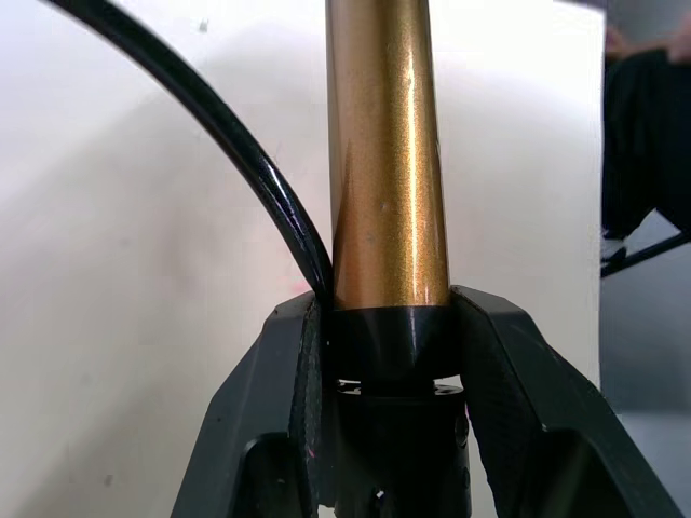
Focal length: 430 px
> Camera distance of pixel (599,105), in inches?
~13 in
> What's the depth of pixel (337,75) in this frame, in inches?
~4 in
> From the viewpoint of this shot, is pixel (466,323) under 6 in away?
yes
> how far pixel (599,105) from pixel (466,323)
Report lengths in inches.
~13 in
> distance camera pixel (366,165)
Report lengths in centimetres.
~9 cm
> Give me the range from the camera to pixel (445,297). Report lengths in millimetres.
~89 mm
